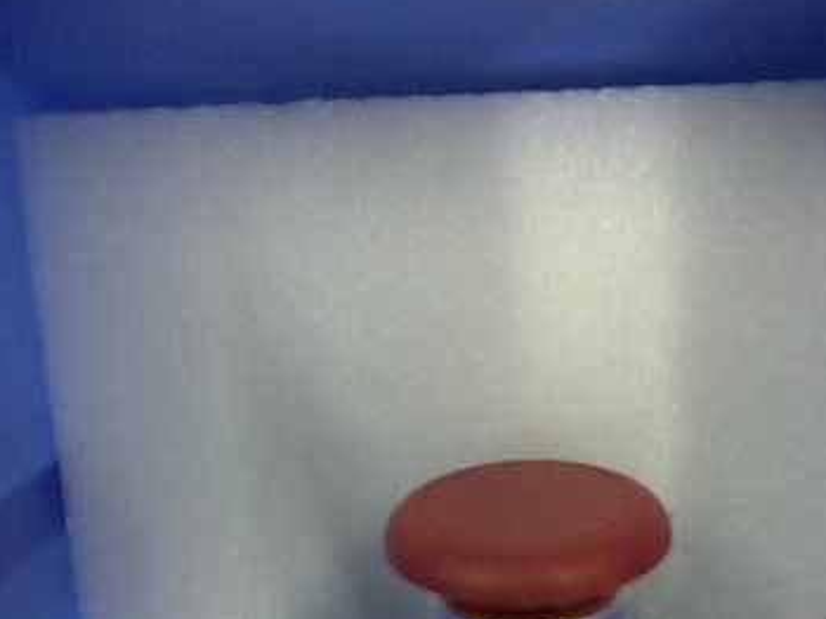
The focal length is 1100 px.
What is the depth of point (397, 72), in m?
0.157
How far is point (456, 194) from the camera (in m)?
0.166
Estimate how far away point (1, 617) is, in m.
0.158
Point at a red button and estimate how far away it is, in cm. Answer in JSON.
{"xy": [529, 539], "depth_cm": 14.6}
